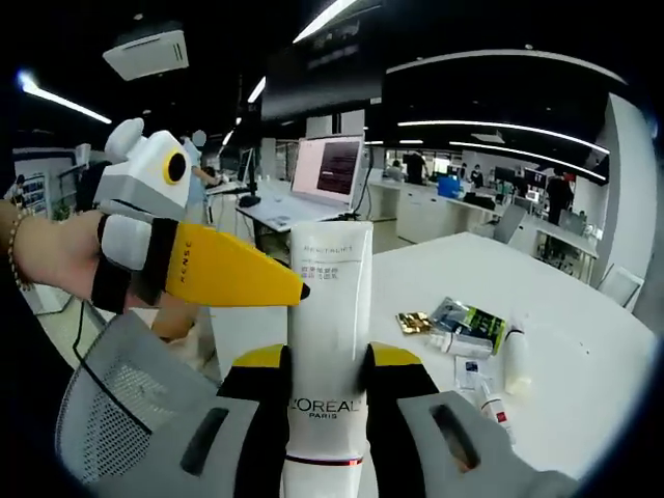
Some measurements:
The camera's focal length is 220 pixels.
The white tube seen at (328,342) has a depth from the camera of 4.1 in.
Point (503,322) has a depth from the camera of 13.5 in.
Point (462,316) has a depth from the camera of 14.8 in.
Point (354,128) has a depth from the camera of 169.5 in.
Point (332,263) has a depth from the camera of 4.9 in.
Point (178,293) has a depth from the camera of 3.0 in.
